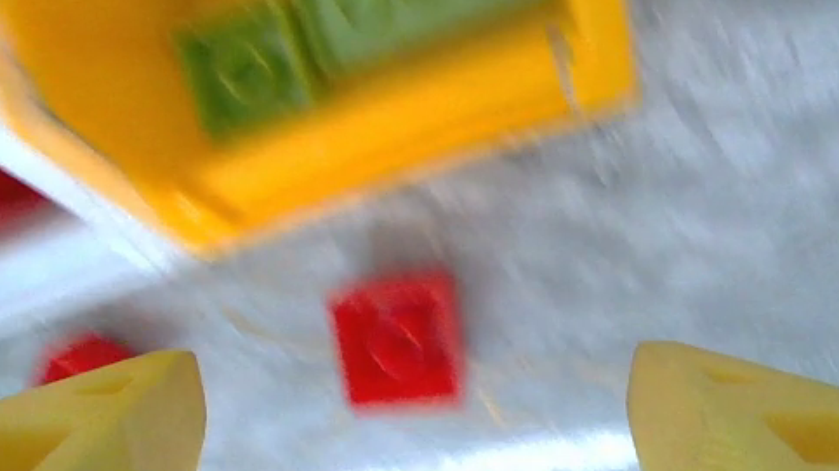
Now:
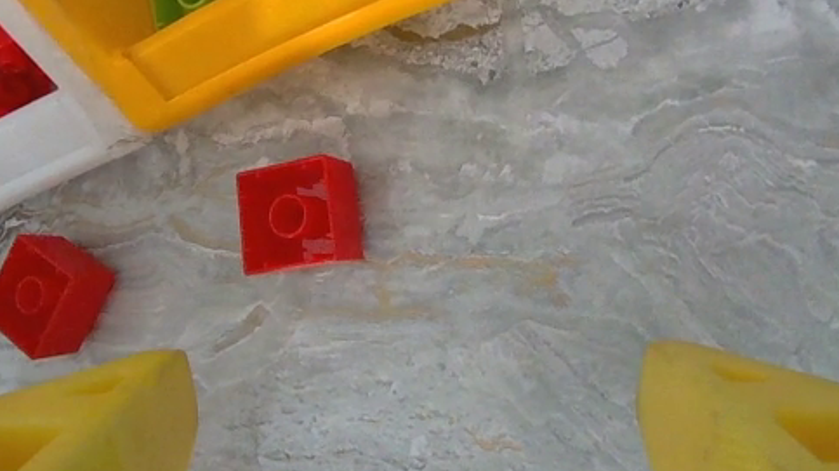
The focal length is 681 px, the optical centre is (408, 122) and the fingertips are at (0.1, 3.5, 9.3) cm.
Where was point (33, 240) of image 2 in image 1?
[60, 353]
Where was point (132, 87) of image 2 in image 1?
[190, 217]
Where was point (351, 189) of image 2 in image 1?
[456, 304]
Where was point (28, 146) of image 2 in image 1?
[53, 275]
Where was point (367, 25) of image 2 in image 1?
[488, 137]
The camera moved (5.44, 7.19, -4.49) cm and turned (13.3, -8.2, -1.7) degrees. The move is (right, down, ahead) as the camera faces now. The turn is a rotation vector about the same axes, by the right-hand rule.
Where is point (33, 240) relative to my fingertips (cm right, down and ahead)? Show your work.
Same point in image 1: (60, 353)
Lens distortion: small
With the camera's turn undone = (60, 353) rotated by (-13.3, 8.2, 1.7) degrees = (136, 516)
Parallax in y = 516 - 240 = 276 px
Pixels from centre = 516 - 122 = 394 px
Depth = (focal length × move down - pixels from centre × move ahead) / parallax = (681 × 7.19 - 394 × (-4.49)) / 276 = (4896.39 - (-1769.06)) / 276 = 6665.45 / 276 = 24.2 cm
Right of the camera ≈ -13.5 cm
Down from the camera ≈ 4.3 cm
From the fingertips = (right, down, depth) - fingertips = (-13.5, 4.3, 24.2) - (0.1, 3.5, 9.3) = (-13.6, 0.8, 14.9) cm
If I closed now, would that point be between the fingertips? no
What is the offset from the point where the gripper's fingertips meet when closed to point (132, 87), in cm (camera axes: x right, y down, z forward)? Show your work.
Same point in image 1: (190, 217)
Lens distortion: small
With the camera's turn undone = (190, 217) rotated by (-13.3, 8.2, 1.7) degrees = (279, 375)
Parallax in y = 375 - 87 = 288 px
Pixels from centre = 375 - 122 = 253 px
Depth = (focal length × move down - pixels from centre × move ahead) / parallax = (681 × 7.19 - 253 × (-4.49)) / 288 = (4896.39 - (-1135.97)) / 288 = 6032.36 / 288 = 20.9 cm
Right of the camera = (x - centre x) × depth / focal length = (132 - 408) × 20.9 / 681 = -8.5 cm
Down from the camera = (y - centre y) × depth / focal length = (87 - 122) × 20.9 / 681 = -1.1 cm
From the fingertips = (right, down, depth) - fingertips = (-8.5, -1.1, 20.9) - (0.1, 3.5, 9.3) = (-8.6, -4.6, 11.6) cm
If I closed now, would that point be between the fingertips? no
